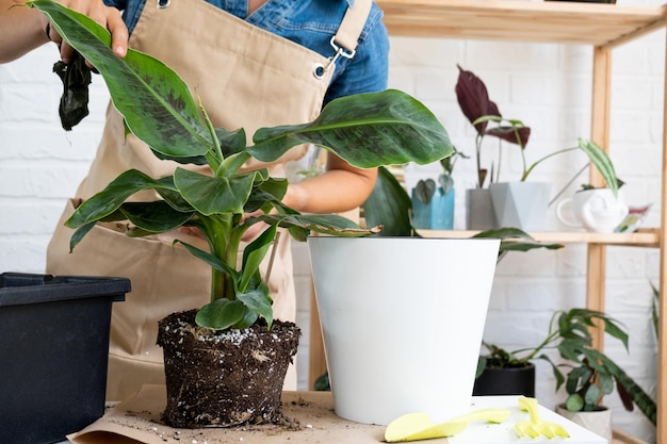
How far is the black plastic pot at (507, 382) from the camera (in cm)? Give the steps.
Edge pixels: (475, 380), (535, 382)
True span ≈ 13.9 cm
Span in the image = sqrt((535 - 475)^2 + (382 - 380)^2) = 60 px
Focal length ≈ 770 px
Distance from the camera = focal length * true span / span in the image = 770 * 13.9 / 60 = 178.4 cm
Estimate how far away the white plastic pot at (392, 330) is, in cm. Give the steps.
Edge pixels: (308, 251), (499, 251)
True span ≈ 16.7 cm
Span in the image = 499 - 308 = 191 px
Distance from the camera = focal length * true span / span in the image = 770 * 16.7 / 191 = 67.3 cm
